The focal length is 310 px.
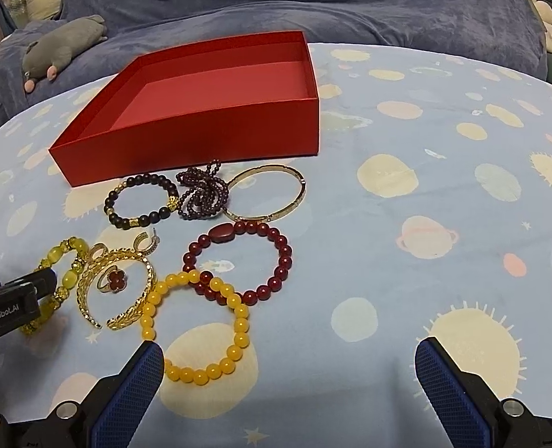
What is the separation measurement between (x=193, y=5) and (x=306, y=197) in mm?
1311

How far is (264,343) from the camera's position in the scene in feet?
0.49

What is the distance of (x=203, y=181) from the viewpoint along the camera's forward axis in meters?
0.23

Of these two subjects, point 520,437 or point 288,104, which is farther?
point 288,104

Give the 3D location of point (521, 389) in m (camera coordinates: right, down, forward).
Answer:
(0.129, 0.083, 0.108)

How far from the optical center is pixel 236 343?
14.4cm

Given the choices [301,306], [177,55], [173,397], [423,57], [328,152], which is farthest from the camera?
[423,57]

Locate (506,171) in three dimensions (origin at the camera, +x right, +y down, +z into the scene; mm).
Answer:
(204, -53, 222)

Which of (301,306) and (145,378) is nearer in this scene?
(145,378)

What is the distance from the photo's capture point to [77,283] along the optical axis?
0.613ft

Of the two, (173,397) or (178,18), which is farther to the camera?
(178,18)

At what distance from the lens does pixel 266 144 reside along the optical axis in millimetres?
237

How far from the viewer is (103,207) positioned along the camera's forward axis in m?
0.23

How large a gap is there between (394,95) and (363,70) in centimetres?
8.3

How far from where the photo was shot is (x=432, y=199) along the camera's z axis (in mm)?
204

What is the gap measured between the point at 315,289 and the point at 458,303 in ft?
0.27

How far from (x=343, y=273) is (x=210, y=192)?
11.2cm

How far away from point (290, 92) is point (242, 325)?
0.882 feet

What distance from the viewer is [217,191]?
214 mm

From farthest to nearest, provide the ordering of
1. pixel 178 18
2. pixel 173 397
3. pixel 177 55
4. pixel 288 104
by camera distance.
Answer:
pixel 178 18 → pixel 177 55 → pixel 288 104 → pixel 173 397

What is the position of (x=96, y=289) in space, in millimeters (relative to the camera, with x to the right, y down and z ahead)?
(-121, 41, 181)

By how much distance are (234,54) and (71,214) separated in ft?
0.99

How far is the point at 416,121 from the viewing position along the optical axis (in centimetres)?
27.7
